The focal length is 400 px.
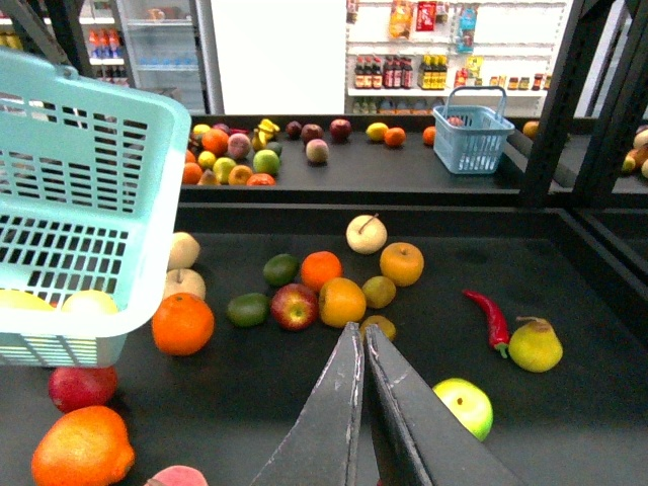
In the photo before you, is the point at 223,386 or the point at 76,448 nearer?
the point at 76,448

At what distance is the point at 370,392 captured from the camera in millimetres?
88

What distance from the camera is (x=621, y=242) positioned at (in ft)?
2.725

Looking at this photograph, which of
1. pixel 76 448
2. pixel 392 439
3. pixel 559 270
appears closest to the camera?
pixel 392 439

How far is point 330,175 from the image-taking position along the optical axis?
1321 millimetres

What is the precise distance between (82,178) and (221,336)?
0.318 meters

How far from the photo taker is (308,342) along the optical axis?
662mm

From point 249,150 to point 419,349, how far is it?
107.1cm

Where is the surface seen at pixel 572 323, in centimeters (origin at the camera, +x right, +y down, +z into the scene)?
(43.9, 13.3, 70.6)

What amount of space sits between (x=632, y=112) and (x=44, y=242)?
3.703 ft

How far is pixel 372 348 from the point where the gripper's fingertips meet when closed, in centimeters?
1.3

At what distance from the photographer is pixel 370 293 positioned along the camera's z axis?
72.7cm

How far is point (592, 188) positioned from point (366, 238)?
0.590 metres

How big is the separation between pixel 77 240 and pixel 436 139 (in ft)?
4.208

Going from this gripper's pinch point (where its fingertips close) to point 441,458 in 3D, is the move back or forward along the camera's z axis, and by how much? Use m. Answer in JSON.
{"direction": "back", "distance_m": 0.041}

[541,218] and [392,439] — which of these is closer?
[392,439]

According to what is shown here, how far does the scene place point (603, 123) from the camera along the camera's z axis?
909 millimetres

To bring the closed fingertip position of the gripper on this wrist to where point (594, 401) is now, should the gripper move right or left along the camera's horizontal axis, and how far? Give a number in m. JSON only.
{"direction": "right", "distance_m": 0.380}

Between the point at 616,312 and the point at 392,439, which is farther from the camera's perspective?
the point at 616,312

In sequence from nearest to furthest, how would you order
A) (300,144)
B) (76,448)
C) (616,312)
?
(76,448)
(616,312)
(300,144)

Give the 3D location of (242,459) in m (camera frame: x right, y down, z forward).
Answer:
(-0.101, 0.263, 0.499)

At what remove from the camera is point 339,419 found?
0.067m

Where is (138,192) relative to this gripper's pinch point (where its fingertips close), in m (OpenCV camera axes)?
(-0.251, -0.095, 0.425)

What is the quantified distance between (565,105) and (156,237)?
88.6 cm

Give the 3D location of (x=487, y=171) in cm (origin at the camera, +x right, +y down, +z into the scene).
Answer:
(55.6, -26.0, 136.5)

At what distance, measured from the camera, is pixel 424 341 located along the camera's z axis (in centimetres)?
66.8

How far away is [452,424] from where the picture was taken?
66 millimetres
